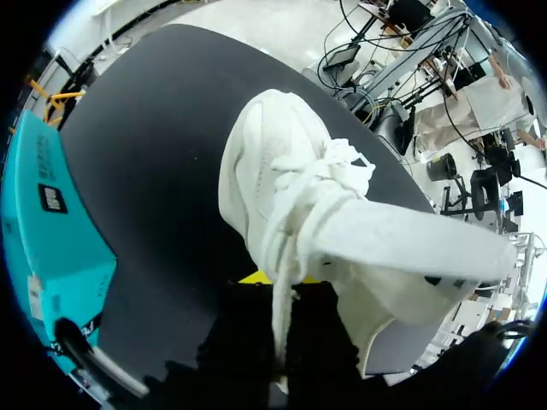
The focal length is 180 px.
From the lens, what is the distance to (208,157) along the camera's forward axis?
0.21 m

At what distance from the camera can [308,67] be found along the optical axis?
0.77 metres

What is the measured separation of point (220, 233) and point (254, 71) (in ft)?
0.84

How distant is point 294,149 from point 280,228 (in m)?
0.05

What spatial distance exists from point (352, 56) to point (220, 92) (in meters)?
0.81

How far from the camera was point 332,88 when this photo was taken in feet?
2.59

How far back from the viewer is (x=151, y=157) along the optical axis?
0.646 ft

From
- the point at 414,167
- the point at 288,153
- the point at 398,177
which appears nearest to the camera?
the point at 288,153

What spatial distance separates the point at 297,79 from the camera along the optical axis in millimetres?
252

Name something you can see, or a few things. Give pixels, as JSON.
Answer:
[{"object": "open teal cardboard shoebox", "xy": [60, 230]}]

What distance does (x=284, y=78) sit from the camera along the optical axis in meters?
0.25

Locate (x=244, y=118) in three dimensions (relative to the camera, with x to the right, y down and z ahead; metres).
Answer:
(-0.025, -0.063, 0.125)

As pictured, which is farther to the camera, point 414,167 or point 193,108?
point 414,167

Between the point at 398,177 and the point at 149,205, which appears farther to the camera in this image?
the point at 398,177

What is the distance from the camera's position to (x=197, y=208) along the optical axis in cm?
20.3

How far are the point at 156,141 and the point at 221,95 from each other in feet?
0.38

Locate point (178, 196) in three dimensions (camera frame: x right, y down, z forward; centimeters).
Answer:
(-12.3, -0.6, 20.0)

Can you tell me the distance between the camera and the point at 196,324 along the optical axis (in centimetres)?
18.4
